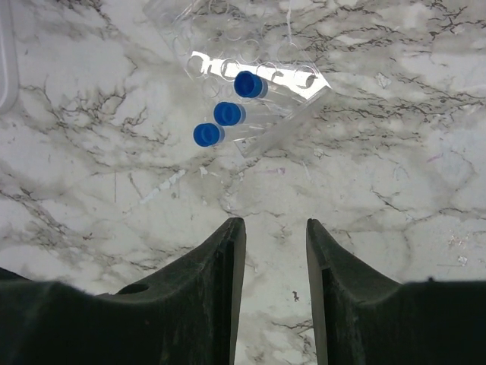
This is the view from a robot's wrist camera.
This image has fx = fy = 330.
### Answer right or left: which side of the gripper is the blue cap at (207,132) on in the image?
left

### Which side of the blue-stoppered tube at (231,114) are the gripper jaws on in the image, right or left?
right

